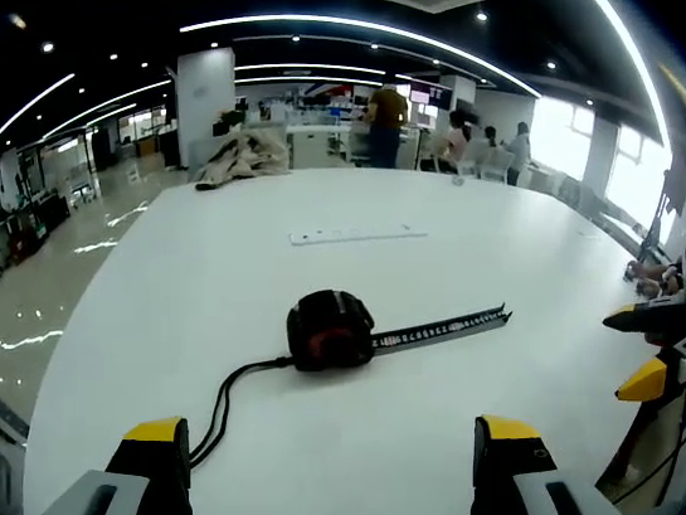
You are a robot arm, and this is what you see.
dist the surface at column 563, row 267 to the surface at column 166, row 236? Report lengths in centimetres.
100.8 centimetres
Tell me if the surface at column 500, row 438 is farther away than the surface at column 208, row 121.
no
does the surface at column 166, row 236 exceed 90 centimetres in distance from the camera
no
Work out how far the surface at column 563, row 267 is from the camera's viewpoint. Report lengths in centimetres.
54.0 centimetres
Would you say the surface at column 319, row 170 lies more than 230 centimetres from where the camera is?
no
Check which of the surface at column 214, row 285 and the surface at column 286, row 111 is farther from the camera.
the surface at column 286, row 111
